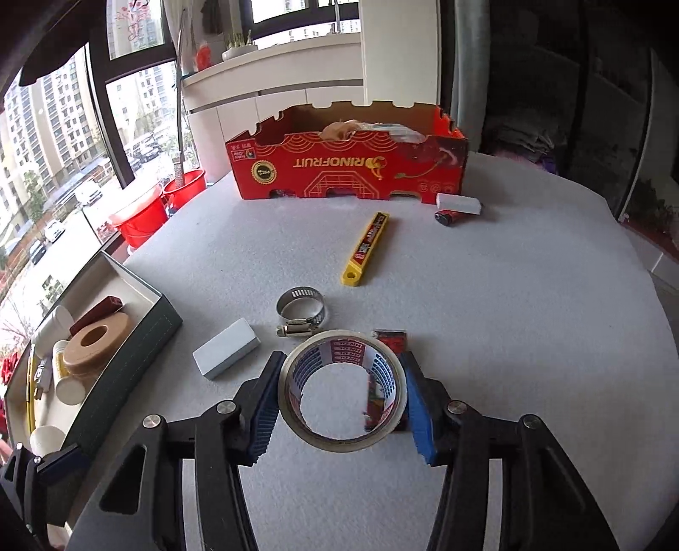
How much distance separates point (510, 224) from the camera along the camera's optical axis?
0.852 feet

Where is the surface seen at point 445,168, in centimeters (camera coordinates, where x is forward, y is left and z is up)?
(25.2, -11.4, 13.4)

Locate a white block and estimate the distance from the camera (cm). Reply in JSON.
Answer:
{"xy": [458, 206], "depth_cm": 25.7}

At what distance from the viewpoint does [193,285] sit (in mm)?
229

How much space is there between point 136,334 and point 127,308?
0.094 meters

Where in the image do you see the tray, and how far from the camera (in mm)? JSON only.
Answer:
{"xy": [140, 352], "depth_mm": 158}

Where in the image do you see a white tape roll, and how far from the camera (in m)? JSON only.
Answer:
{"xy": [297, 418], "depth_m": 0.094}

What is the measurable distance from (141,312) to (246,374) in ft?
0.477

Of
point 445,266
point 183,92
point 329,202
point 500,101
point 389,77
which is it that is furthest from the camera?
point 183,92

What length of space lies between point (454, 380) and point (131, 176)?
171.8cm

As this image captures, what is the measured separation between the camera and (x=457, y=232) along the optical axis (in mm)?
252

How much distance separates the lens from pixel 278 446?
0.436ft

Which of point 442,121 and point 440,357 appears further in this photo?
point 442,121

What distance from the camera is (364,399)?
151mm

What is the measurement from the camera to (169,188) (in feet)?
4.034

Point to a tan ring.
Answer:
(95, 343)

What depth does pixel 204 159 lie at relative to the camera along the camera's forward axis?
136.0 centimetres

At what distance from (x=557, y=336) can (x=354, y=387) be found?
0.172 meters

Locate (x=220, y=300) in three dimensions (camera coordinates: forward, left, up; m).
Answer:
(0.213, 0.107, -0.009)

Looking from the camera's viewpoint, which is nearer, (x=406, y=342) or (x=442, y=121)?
(x=406, y=342)

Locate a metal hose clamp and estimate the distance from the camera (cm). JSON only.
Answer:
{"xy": [301, 312], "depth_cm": 19.4}

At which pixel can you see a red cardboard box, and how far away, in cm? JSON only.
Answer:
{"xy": [348, 168], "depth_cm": 27.6}

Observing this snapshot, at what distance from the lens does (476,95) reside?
1.781 ft
